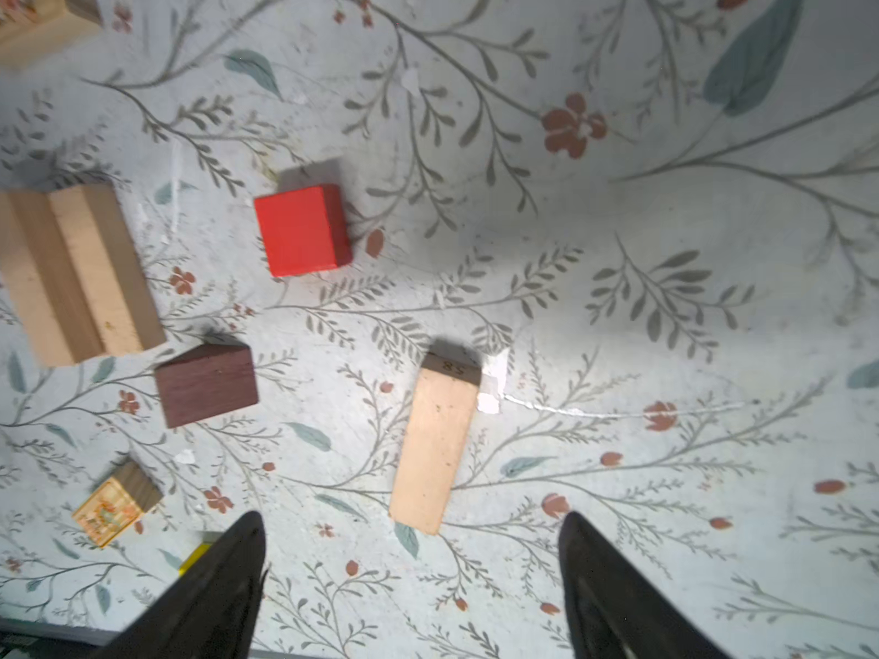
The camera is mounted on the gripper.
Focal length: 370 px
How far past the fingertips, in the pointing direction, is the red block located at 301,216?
about 3.1 inches

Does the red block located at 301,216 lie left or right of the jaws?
left

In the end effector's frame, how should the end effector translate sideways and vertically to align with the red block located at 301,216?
left by 1.6 inches / up by 2.3 inches

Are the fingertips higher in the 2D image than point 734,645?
yes

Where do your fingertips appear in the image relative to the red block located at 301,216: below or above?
below

